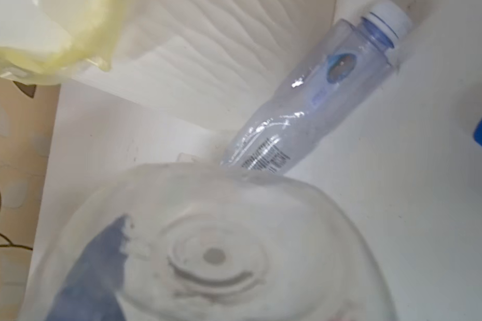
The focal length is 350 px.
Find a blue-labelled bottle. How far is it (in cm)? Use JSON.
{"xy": [341, 71], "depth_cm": 26.7}
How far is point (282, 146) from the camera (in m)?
0.30
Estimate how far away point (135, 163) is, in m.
0.50
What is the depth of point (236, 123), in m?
0.36
